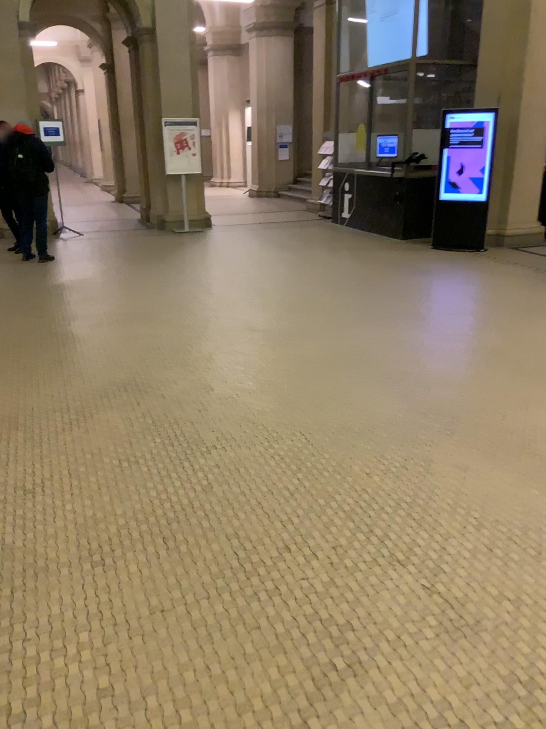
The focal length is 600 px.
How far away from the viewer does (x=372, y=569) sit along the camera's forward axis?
2.19 metres

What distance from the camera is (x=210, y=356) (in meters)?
4.38

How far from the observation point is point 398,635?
1905 millimetres

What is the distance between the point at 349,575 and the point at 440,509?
586 mm

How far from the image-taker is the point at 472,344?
457cm

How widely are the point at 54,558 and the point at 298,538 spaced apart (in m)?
0.93

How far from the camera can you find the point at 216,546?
233 cm

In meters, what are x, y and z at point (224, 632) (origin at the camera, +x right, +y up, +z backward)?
(-0.15, -0.88, -1.92)

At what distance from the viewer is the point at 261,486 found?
2729mm

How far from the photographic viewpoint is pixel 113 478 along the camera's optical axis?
2.80m

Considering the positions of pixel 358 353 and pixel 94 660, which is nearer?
pixel 94 660

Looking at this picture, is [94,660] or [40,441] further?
[40,441]

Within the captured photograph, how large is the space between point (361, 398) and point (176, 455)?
1232mm

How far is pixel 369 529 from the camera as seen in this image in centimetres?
242

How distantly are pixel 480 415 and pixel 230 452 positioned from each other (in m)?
1.44

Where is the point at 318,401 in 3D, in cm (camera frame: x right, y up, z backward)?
(28, -27, -362)

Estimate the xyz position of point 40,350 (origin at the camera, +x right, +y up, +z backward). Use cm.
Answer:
(-175, 5, -454)

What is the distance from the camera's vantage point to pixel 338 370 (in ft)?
13.5

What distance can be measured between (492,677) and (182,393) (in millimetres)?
2438

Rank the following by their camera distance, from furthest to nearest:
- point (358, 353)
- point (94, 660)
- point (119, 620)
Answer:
point (358, 353)
point (119, 620)
point (94, 660)

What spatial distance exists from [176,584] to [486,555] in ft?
3.77

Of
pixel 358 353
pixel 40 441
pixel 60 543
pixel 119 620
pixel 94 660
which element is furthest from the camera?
pixel 358 353

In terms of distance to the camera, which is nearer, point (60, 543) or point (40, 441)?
point (60, 543)
